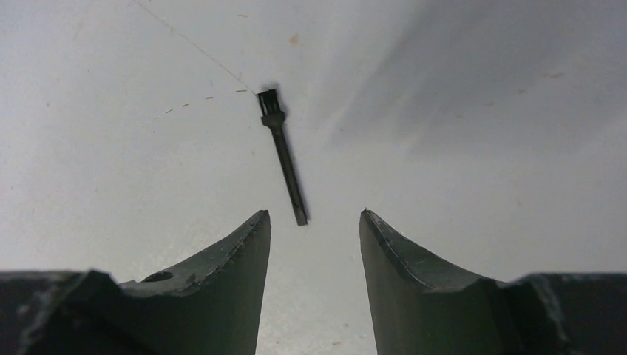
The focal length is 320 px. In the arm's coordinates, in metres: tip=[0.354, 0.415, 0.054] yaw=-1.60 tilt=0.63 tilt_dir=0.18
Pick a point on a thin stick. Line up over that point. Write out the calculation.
Thin stick: at (285, 159)
Where the gripper would land: (324, 191)
Offset right in the picture ≈ -0.023 m
Offset up in the picture ≈ 0.018 m
Picture right, in the arm's axes = (cos(yaw), sin(yaw)) = (cos(-1.60), sin(-1.60)) = (-0.029, -1.000)
Picture up, in the arm's axes = (-sin(yaw), cos(yaw)) = (1.000, -0.029)
Move = offset right × picture right + offset up × picture up = -0.023 × (-0.029, -1.000) + 0.018 × (1.000, -0.029) = (0.019, 0.022) m
Target = tip + move = (0.354, 0.415) + (0.019, 0.022) = (0.373, 0.437) m
Distance to move = √(0.019² + 0.022²) = 0.029 m
Lined up before the move (within 0.02 m)? 0.029 ≥ 0.02, so no
